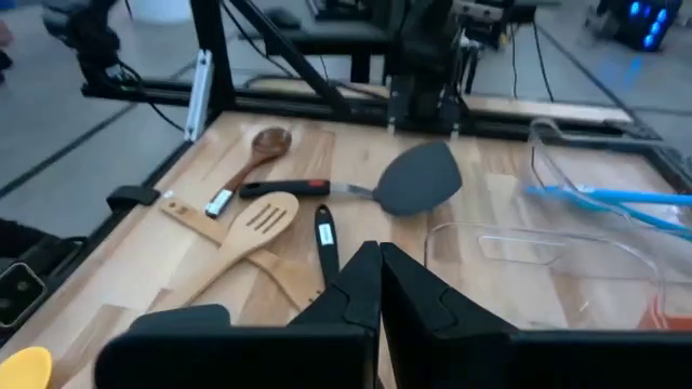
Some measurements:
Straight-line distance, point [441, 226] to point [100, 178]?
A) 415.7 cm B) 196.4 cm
B

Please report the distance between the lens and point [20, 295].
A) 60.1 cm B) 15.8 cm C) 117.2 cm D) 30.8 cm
D

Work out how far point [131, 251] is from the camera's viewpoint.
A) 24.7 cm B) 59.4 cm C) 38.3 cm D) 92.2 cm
C

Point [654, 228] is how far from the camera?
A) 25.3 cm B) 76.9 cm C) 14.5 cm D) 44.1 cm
D

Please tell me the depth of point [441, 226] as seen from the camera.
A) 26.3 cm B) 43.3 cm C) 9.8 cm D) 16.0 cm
B

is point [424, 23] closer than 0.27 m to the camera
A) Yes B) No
B

